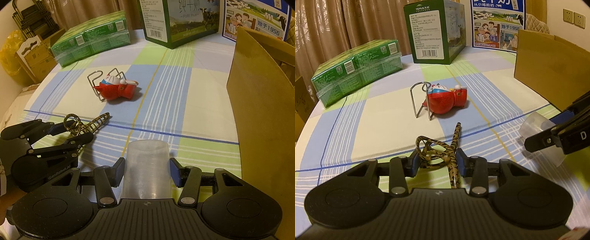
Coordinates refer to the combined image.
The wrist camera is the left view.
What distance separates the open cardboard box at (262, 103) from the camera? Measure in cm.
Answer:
Looks like 10.5 centimeters.
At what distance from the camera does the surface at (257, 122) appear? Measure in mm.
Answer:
116 millimeters.
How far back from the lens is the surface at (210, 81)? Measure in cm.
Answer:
Depth: 24.6 centimeters.
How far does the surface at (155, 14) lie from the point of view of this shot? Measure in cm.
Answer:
27.0 centimeters from the camera.
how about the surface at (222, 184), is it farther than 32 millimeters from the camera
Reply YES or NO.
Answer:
YES.
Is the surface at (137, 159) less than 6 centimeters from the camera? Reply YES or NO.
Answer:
NO.
